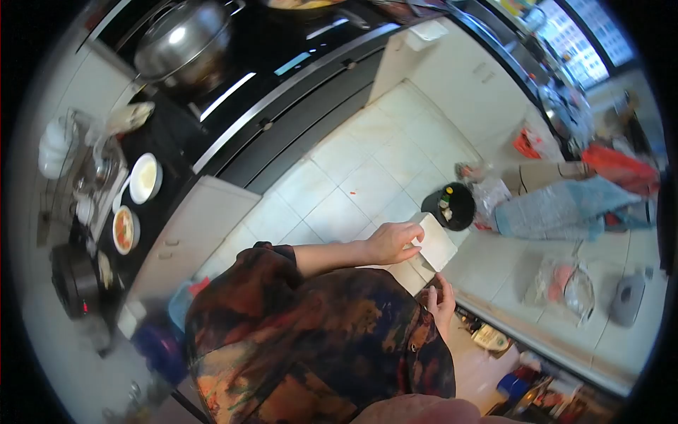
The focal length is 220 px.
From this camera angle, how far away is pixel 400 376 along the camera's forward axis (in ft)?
0.653

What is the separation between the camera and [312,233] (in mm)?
1296

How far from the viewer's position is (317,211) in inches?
50.96

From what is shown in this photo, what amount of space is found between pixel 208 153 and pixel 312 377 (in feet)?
1.979

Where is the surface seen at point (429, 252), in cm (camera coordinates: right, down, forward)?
(47.9, 17.8, 112.4)

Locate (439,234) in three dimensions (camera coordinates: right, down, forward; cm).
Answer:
(53.3, 7.7, 110.7)

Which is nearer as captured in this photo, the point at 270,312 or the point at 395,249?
the point at 270,312

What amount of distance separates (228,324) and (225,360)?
0.035 meters

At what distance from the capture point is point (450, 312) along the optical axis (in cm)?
39.6

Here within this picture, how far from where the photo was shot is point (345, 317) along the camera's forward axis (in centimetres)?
23.5

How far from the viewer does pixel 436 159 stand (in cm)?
132.4

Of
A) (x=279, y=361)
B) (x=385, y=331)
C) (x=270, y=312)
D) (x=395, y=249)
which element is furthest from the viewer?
(x=395, y=249)

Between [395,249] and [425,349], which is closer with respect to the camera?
[425,349]

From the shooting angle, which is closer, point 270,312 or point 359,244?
point 270,312

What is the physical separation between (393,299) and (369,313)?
0.058 meters

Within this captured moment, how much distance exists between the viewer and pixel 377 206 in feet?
4.241

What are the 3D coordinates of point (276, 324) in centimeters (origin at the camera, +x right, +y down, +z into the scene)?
(-5.9, 9.4, 17.4)

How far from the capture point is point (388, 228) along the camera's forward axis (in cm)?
41.2

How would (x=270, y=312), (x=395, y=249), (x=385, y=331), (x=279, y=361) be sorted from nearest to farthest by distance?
(x=279, y=361) → (x=270, y=312) → (x=385, y=331) → (x=395, y=249)

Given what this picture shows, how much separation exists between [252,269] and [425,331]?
0.264 meters

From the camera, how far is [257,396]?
0.399 feet

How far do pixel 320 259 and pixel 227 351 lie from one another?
279 mm

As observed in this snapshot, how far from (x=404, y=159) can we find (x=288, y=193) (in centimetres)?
75.8
